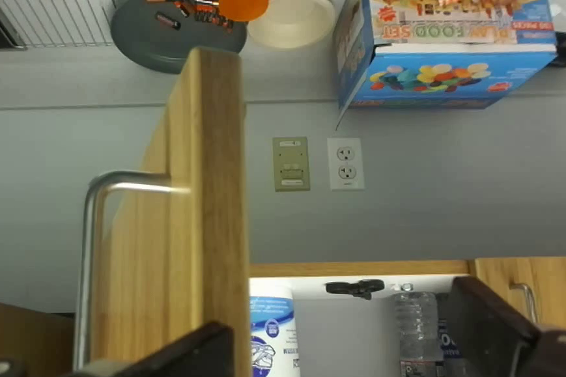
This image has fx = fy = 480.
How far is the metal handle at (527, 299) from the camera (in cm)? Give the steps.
Real size ≈ 4.2 cm
Endpoints: (517, 283), (537, 314)
Size in the image = √((537 - 517)² + (314 - 283)²) = 37 px
Distance from the camera = focal length × real size / size in the image = 480 × 4.2 / 37 = 54.5 cm
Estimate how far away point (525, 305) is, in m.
0.538
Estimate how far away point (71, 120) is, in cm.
102.7
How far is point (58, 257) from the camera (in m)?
0.958
